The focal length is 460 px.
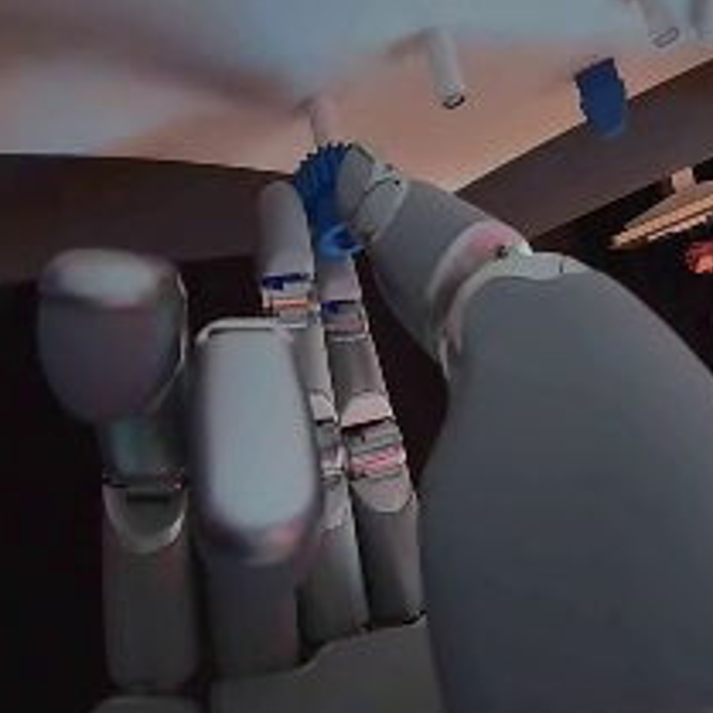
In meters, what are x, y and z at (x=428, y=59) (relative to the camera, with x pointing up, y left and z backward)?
(0.068, -0.018, -0.121)

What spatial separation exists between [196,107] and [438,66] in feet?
0.220

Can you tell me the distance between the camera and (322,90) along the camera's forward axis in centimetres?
13.0

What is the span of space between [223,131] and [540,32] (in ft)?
0.342

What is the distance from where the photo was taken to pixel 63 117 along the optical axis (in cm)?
9.5

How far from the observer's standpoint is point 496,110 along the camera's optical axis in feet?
0.592

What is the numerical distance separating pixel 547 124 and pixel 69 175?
211mm

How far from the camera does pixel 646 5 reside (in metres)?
0.112

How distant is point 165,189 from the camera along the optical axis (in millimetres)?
158

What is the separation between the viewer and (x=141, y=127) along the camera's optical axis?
0.374 feet

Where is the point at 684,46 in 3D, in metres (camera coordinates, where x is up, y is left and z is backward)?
(0.113, -0.140, -0.152)

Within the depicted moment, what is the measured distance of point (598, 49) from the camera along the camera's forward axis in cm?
14.6

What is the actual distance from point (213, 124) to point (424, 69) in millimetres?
67

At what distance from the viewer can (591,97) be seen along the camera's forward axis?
15.8cm

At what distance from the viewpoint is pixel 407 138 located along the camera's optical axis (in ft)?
0.596

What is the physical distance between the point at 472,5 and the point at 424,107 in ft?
0.168

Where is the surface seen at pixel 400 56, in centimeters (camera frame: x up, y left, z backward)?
(7.1, -1.1, -12.5)
